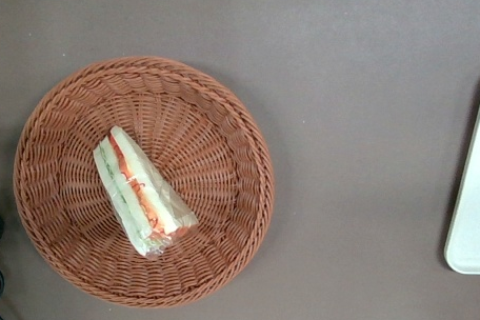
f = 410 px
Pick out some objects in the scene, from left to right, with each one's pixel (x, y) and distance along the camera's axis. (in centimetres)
- wrapped sandwich: [153, 216]; 40.2 cm
- brown wicker basket: [202, 139]; 47.5 cm

